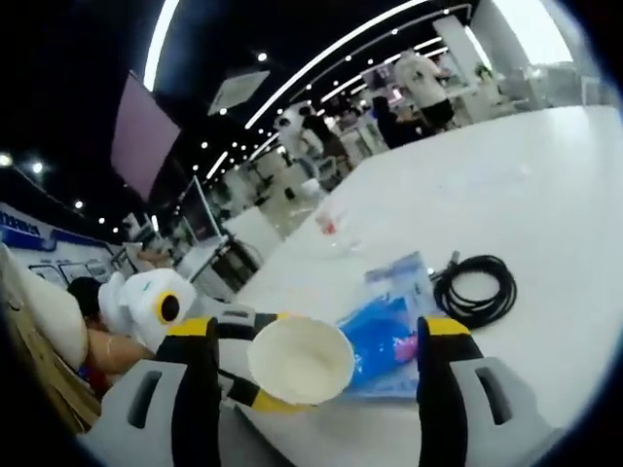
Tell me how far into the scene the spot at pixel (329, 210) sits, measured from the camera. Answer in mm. Approx. 401mm
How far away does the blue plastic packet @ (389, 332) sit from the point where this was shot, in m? Approx. 0.194m
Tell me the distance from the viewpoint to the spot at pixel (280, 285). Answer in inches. Approx. 19.3in
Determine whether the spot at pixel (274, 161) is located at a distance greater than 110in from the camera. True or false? True
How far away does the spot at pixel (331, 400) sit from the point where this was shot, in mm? Approx. 184mm
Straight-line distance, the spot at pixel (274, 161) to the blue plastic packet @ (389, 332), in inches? Approx. 191.8in
